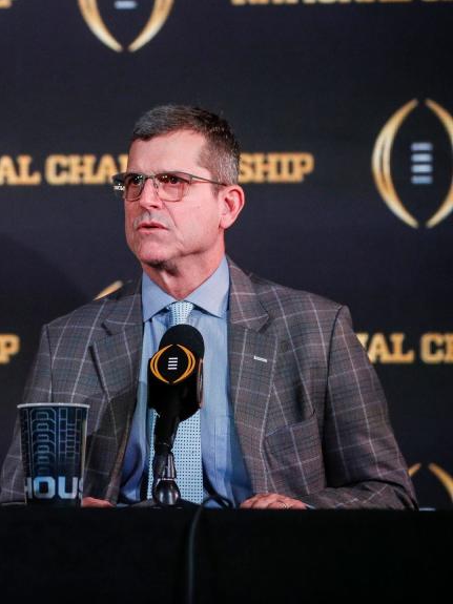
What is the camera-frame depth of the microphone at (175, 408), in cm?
579.6
